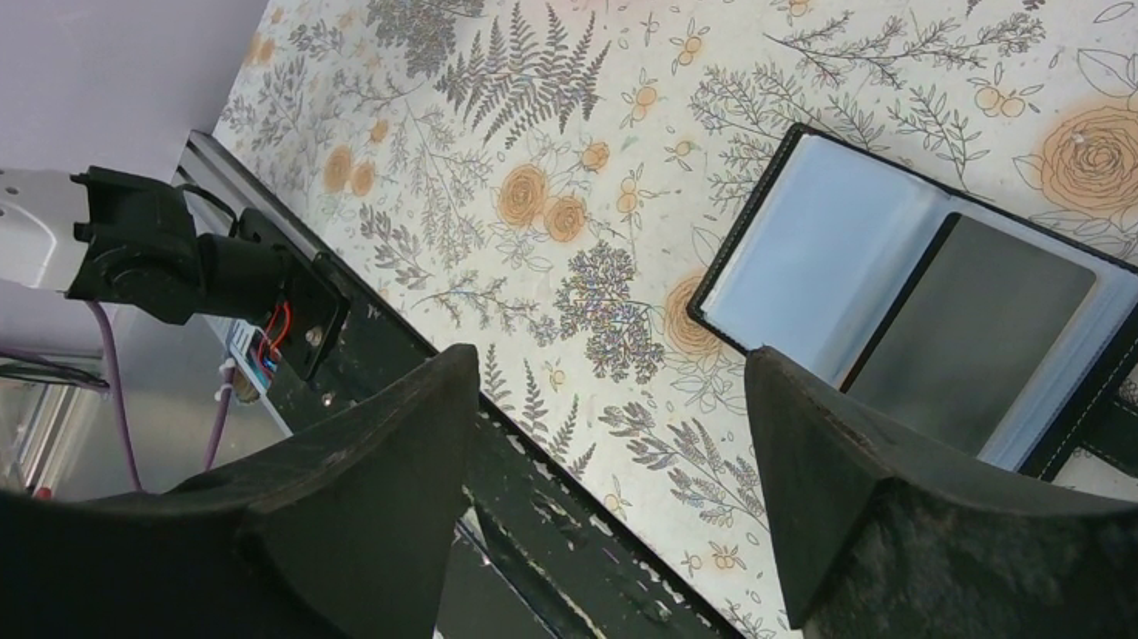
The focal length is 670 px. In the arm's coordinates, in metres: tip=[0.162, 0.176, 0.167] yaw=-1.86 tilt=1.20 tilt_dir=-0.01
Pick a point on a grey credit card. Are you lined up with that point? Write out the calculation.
Grey credit card: pixel (992, 295)
Spot straight below the gripper: (844, 394)
Gap right in the image ≈ 0.060 m
Gap up in the image ≈ 0.033 m
Image right, in the arm's axes = (cos(yaw), sin(yaw)) = (cos(-1.86), sin(-1.86)) = (-0.285, -0.958)
Image up, in the arm's axes = (-sin(yaw), cos(yaw)) = (0.958, -0.285)
Move = gap right * image right + gap up * image up = 0.060 * (-0.285, -0.958) + 0.033 * (0.958, -0.285) = (0.015, -0.067) m
New position = tip + move = (0.162, 0.176) + (0.015, -0.067) = (0.177, 0.109) m
Length of the move = sqrt(0.015^2 + (-0.067)^2) = 0.069 m
Lined up (within 0.02 m)? 0.069 >= 0.02, so no
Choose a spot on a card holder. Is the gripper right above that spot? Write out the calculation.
Card holder: pixel (888, 226)
Spot straight below the gripper: (844, 394)
Gap right in the image ≈ 0.027 m
Gap up in the image ≈ 0.066 m
Image right, in the arm's axes = (cos(yaw), sin(yaw)) = (cos(-1.86), sin(-1.86)) = (-0.285, -0.958)
Image up, in the arm's axes = (-sin(yaw), cos(yaw)) = (0.958, -0.285)
Move = gap right * image right + gap up * image up = 0.027 * (-0.285, -0.958) + 0.066 * (0.958, -0.285) = (0.056, -0.045) m
New position = tip + move = (0.162, 0.176) + (0.056, -0.045) = (0.218, 0.131) m
Length of the move = sqrt(0.056^2 + (-0.045)^2) = 0.072 m
Lined up (within 0.02 m)? 0.072 >= 0.02, so no
